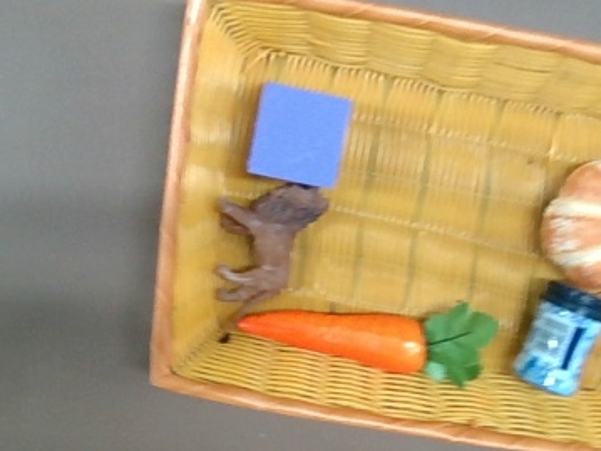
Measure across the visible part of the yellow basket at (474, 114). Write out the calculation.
Physical span ≈ 28.2 cm
Opposite edges: (408, 431), (480, 23)
Apparent span = √((480 - 408)² + (431 - 23)²) = 414 px
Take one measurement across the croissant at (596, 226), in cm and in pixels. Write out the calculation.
Physical span ≈ 9.4 cm
Opposite edges: (595, 291), (598, 161)
Apparent span = √((598 - 595)² + (291 - 161)²) = 130 px
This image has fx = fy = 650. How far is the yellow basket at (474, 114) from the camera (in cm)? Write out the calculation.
Depth = focal length × physical span / apparent span = 650 × 28.2 / 414 = 44.3 cm
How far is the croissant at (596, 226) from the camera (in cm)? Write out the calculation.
Depth = focal length × physical span / apparent span = 650 × 9.4 / 130 = 47.0 cm
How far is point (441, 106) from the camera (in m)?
0.490
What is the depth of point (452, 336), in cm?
48.2
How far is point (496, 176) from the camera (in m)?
0.498
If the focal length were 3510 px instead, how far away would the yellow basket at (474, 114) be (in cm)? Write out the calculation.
Depth = focal length × physical span / apparent span = 3510 × 28.2 / 414 = 239.1 cm
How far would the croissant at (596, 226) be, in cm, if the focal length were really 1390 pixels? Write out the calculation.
Depth = focal length × physical span / apparent span = 1390 × 9.4 / 130 = 100.5 cm
